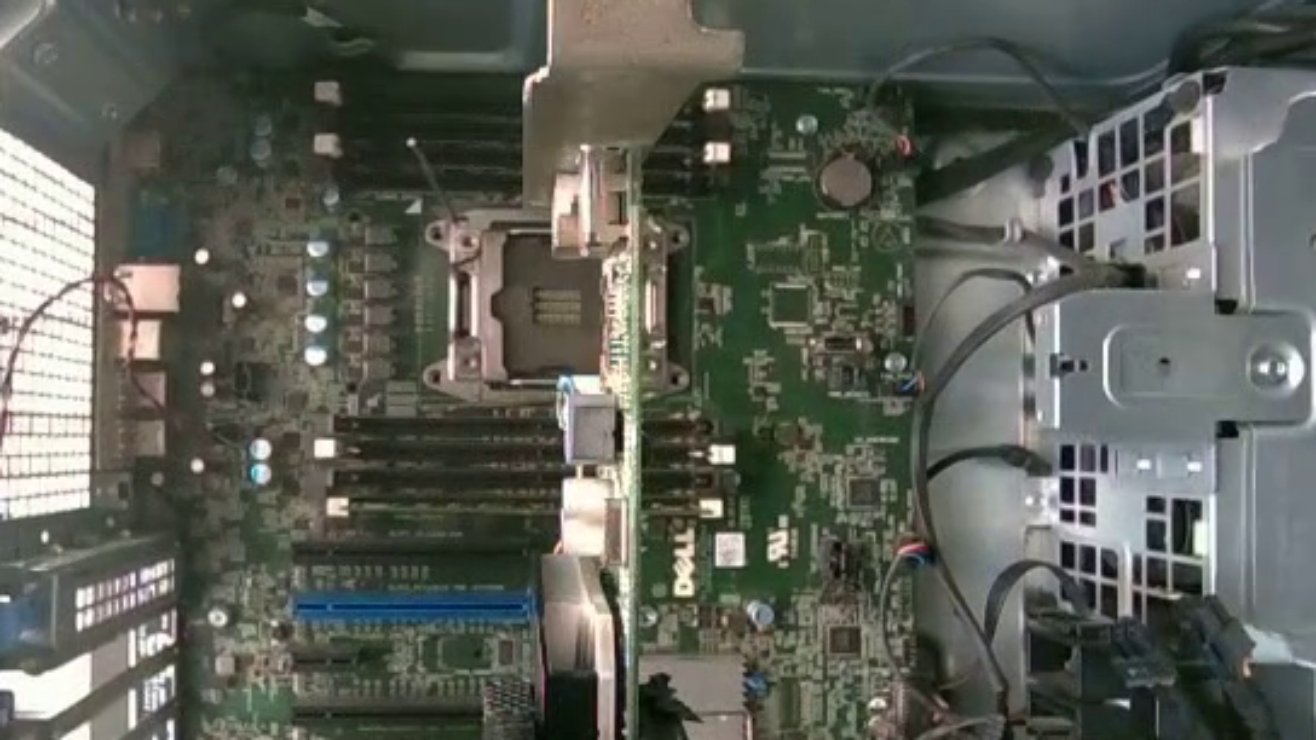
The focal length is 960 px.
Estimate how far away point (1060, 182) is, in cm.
38.5
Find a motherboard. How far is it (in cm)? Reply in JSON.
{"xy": [344, 421], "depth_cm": 35.9}
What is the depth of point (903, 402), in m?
0.376
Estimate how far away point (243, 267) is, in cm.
36.8
